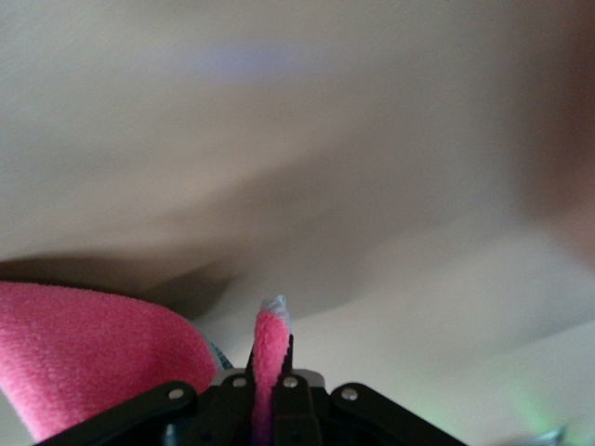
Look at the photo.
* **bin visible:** false
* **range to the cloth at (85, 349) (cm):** 14
